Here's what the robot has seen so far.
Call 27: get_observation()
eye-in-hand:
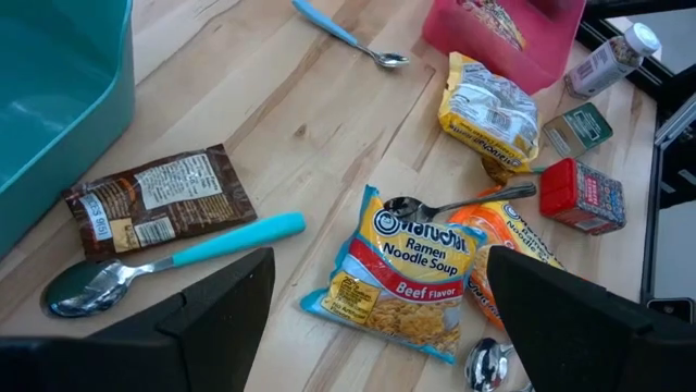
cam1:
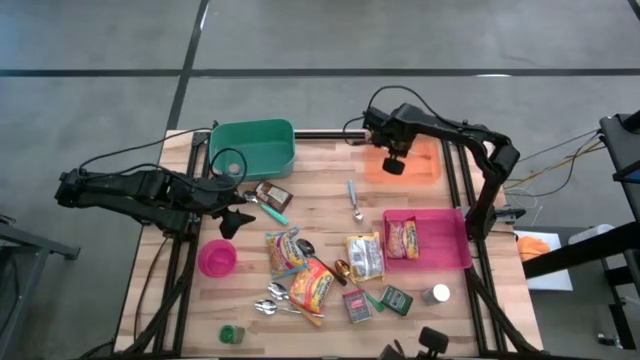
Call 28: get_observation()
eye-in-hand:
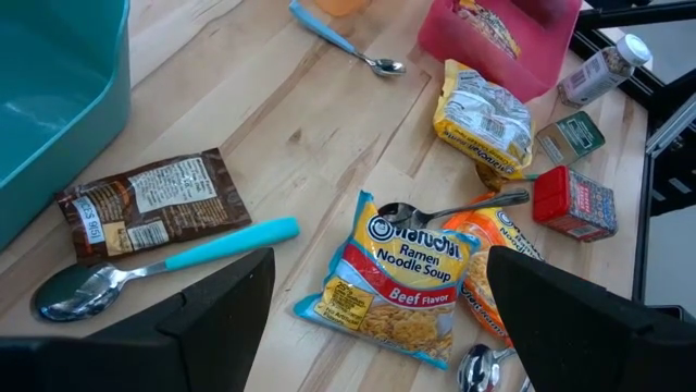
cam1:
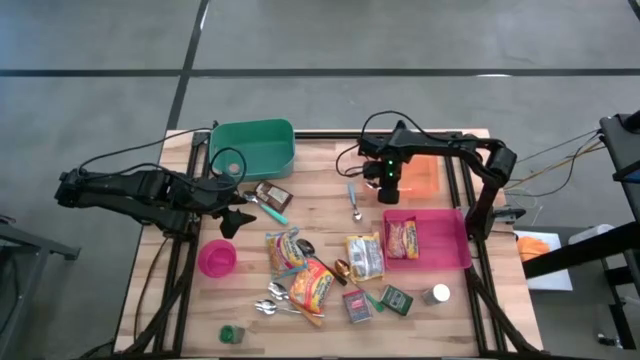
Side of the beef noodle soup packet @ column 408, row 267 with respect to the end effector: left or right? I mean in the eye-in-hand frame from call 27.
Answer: Right
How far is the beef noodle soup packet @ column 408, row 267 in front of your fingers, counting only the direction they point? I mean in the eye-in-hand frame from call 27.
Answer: 0.145 metres
